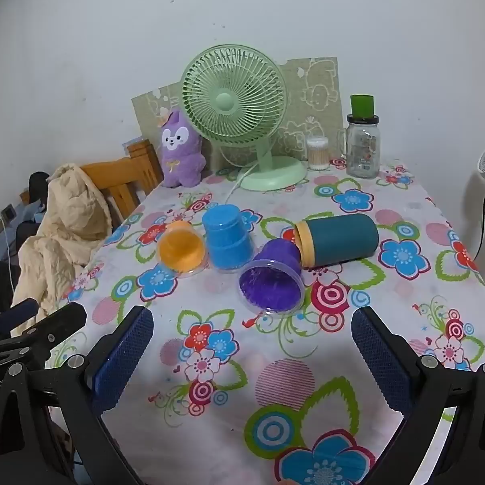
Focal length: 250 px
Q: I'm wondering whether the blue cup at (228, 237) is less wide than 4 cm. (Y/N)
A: N
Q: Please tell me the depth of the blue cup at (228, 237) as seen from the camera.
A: The depth is 32.6 cm.
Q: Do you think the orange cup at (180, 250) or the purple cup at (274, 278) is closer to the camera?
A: The nearer one is the purple cup.
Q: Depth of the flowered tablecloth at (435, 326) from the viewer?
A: It's roughly 21.4 cm from the lens.
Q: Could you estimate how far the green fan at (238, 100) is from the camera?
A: It's roughly 39.5 cm from the lens.
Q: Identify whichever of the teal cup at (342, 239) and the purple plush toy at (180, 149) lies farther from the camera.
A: The purple plush toy, it's more distant.
